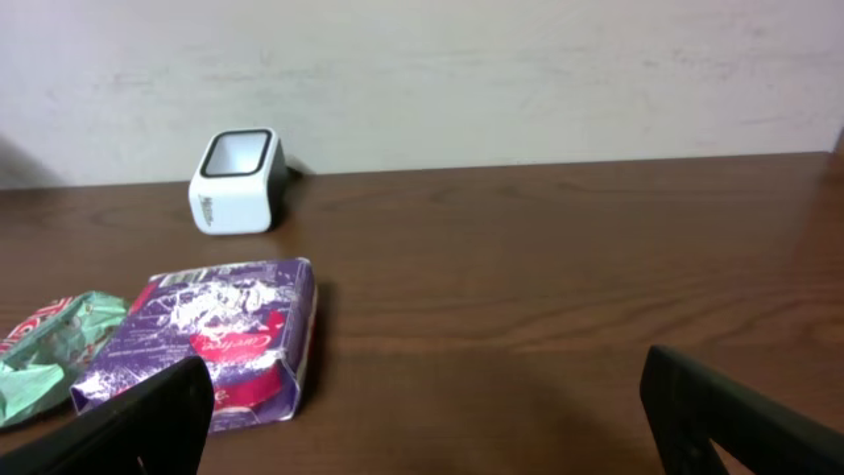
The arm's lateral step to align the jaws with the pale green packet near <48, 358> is 9.7 in to the left.
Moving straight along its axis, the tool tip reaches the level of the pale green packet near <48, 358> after 5.9 in.
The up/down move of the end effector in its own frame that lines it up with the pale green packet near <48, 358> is 4.7 in down.
